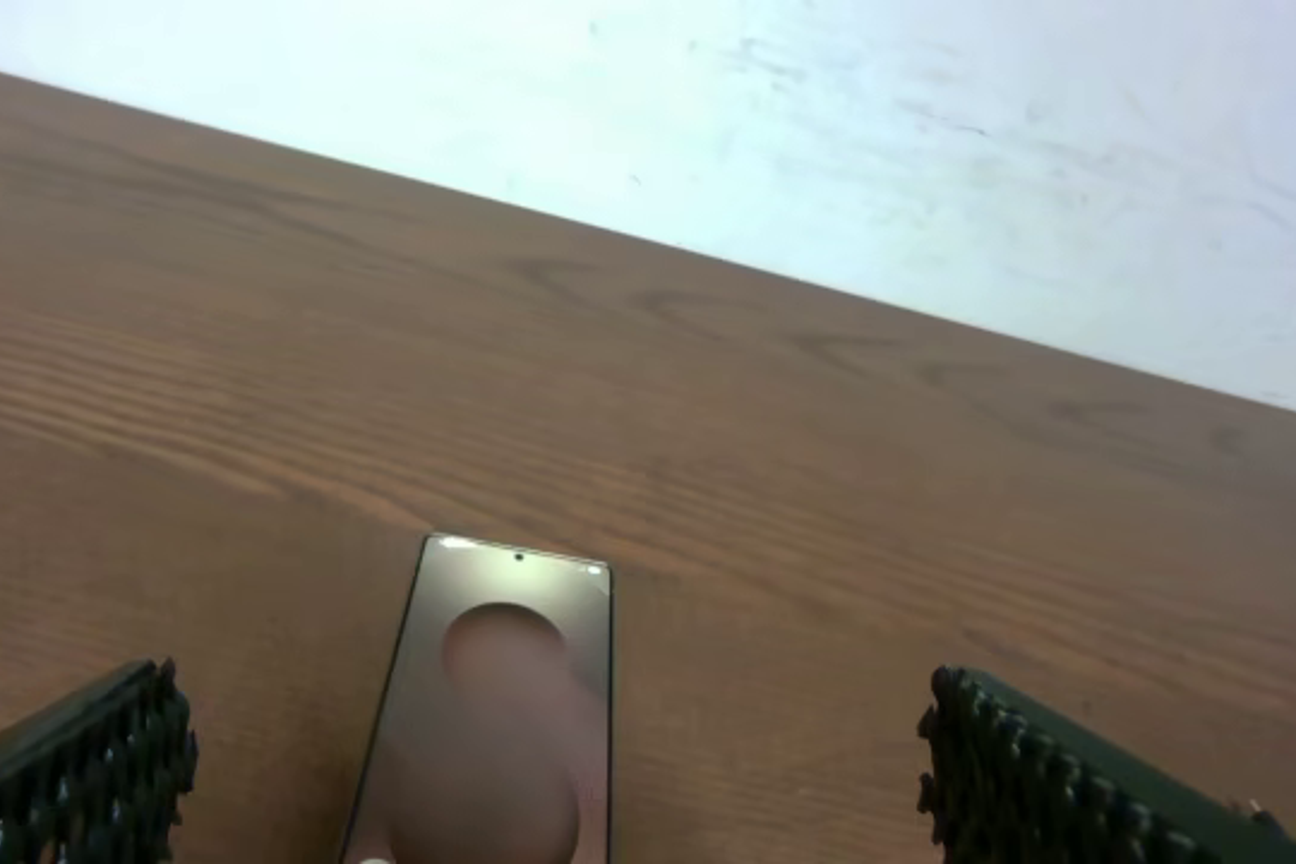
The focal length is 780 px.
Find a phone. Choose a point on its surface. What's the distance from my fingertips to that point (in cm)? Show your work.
Where the fingertips would meet: pixel (567, 709), depth: about 9.5 cm
Phone: pixel (486, 776), depth: about 24.9 cm
Forward = object depth - fingertip depth = 24.9 - 9.5 = 15.4 cm
Right of the fingertips: about -2.8 cm
Down from the fingertips: about 7.6 cm
Straight-line distance = sqrt(forward^2 + right^2 + down^2) = sqrt(15.4^2 + (-2.8)^2 + 7.6^2) = 17.4 cm
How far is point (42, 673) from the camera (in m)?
0.24
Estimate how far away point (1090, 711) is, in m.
0.33
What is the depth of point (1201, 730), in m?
0.34
